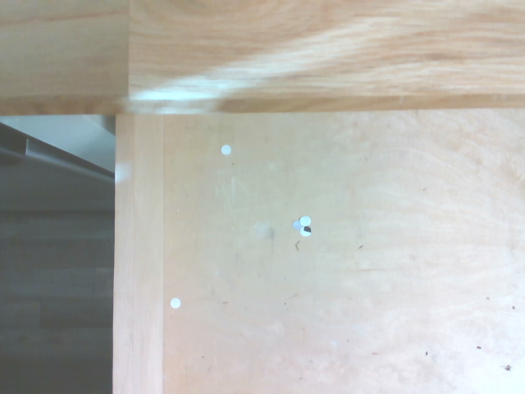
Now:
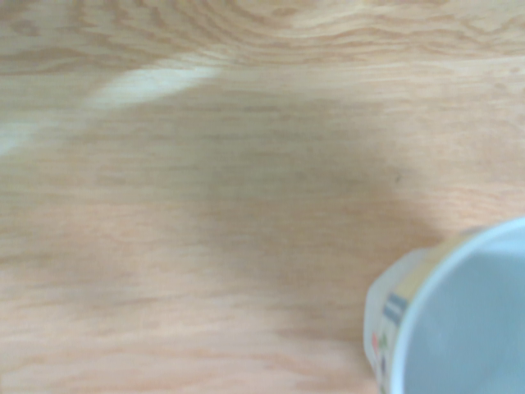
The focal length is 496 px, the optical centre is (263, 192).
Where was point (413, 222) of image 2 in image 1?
out of view
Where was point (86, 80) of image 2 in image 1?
out of view
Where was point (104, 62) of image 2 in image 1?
out of view
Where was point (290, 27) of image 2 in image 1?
out of view
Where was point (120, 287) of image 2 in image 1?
out of view
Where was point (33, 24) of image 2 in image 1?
out of view
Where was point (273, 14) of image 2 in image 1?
out of view
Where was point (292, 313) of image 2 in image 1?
out of view
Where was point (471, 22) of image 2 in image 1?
out of view
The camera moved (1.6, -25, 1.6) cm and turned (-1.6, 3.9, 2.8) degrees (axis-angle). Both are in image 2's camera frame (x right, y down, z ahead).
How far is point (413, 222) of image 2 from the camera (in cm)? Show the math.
Match in image 1: out of view, so can't triangulate
Estimated depth ≈ 21.0 cm
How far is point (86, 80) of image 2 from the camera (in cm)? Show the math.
Match in image 1: out of view, so can't triangulate
Estimated depth ≈ 20.7 cm
